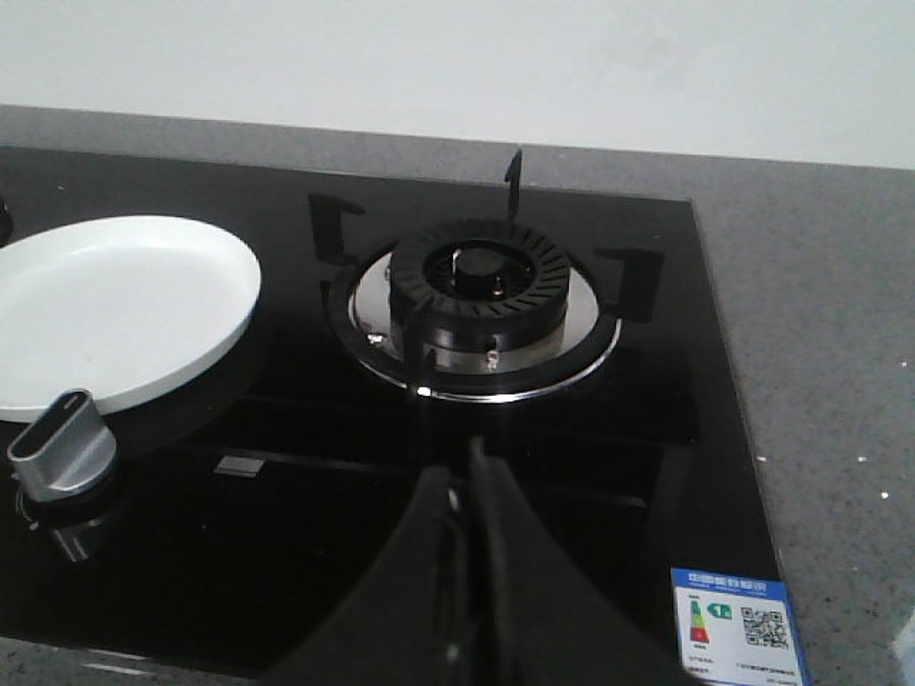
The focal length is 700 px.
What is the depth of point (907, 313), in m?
0.46
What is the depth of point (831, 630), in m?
0.29
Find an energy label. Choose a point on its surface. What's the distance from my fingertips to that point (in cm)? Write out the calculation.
Where the fingertips would meet: pixel (470, 519), depth ≈ 11.7 cm
Energy label: pixel (737, 622), depth ≈ 28.2 cm
Ahead = object depth − fingertip depth = 28.2 − 11.7 = 16.5 cm
Right of the fingertips ≈ 11.0 cm
Down from the fingertips ≈ 8.5 cm
Straight-line distance = √(ahead² + right² + down²) = √(16.5² + 11.0² + 8.5²) = 21.6 cm
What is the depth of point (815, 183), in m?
0.60
